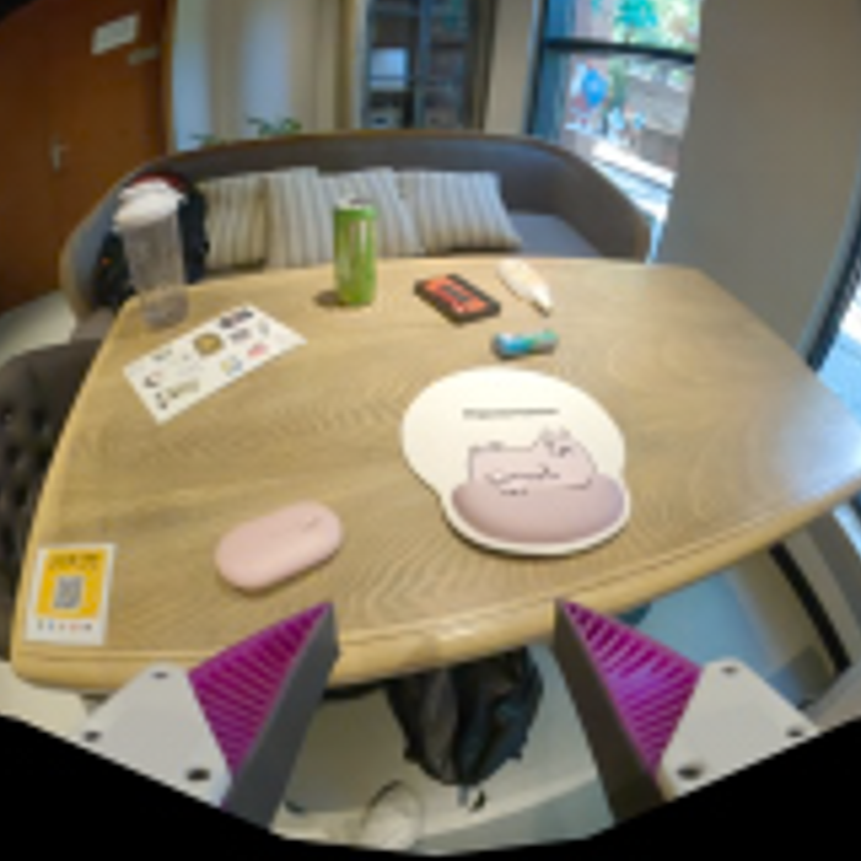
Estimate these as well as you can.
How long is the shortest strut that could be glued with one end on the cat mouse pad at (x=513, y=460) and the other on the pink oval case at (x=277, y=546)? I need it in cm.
about 8.6 cm
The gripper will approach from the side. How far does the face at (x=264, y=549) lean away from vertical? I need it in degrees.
about 89 degrees
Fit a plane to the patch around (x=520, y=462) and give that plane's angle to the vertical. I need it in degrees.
about 86 degrees
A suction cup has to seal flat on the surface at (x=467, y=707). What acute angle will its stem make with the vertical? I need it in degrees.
about 48 degrees
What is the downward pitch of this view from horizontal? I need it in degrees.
about 44 degrees
